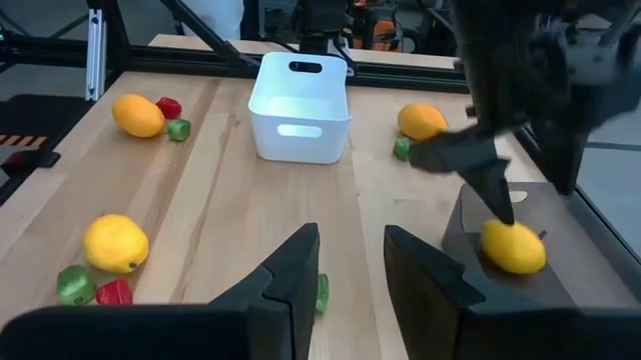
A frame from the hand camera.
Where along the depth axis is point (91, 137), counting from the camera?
18.5 inches.
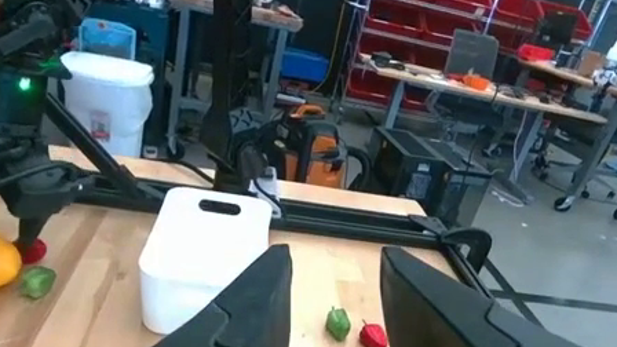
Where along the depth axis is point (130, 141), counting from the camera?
92.9 inches.
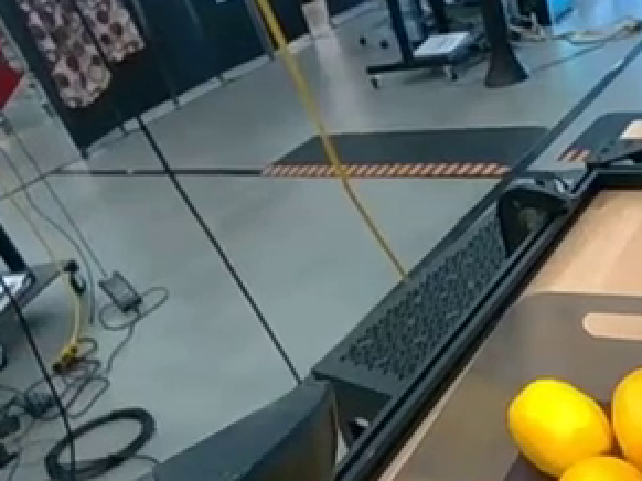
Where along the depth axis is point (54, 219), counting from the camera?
166.7 inches.
